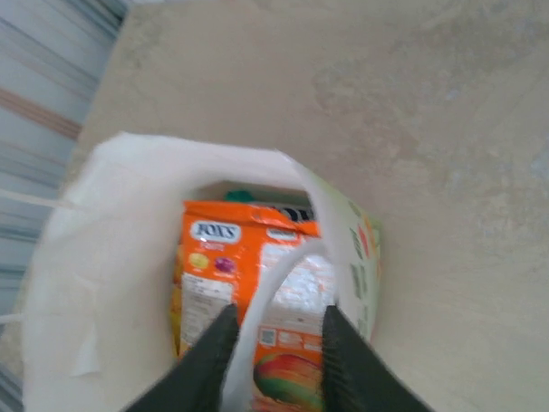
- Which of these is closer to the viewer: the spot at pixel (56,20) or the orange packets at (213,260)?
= orange packets at (213,260)
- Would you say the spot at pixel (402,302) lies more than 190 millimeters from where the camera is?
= yes
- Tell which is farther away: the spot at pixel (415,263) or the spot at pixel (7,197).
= spot at pixel (7,197)
